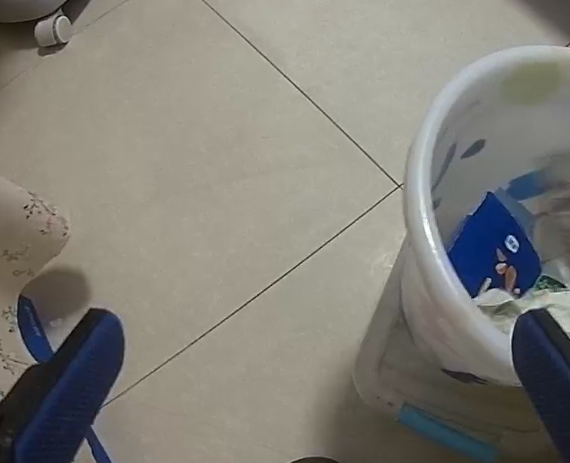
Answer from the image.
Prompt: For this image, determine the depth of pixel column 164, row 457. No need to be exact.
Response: 0.45 m.

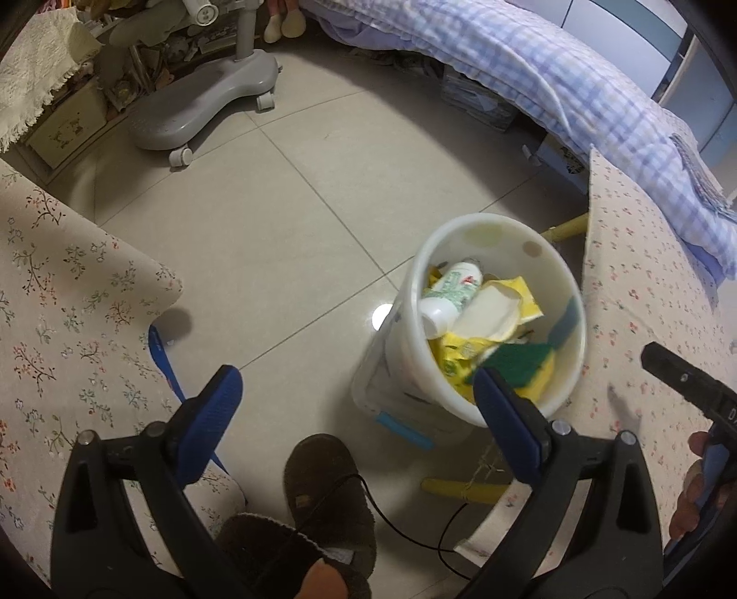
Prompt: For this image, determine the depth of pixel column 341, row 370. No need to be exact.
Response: 0.47 m.

